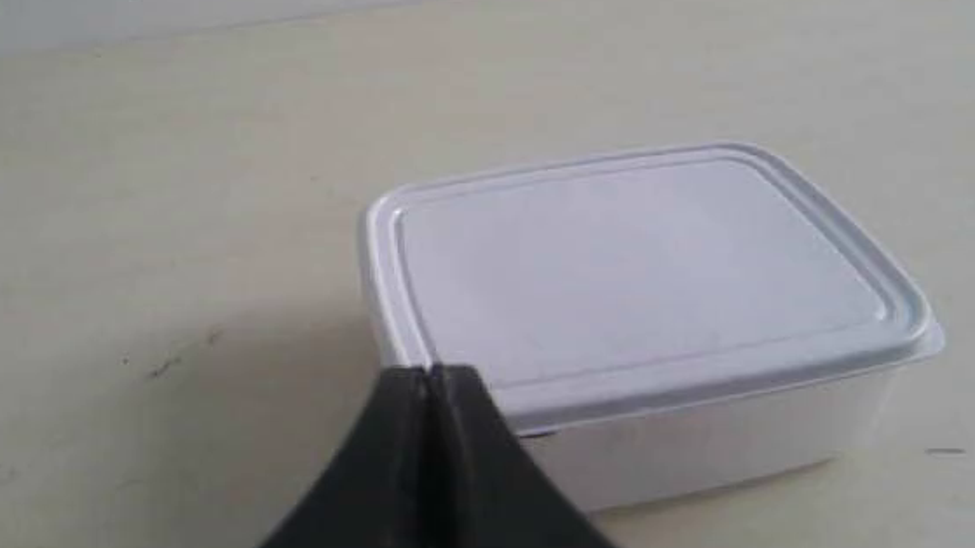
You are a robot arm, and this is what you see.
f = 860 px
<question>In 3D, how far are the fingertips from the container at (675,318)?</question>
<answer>Around 19.0 cm.</answer>
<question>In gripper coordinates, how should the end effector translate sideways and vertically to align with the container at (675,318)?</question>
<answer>Right 8.5 cm and down 6.7 cm.</answer>
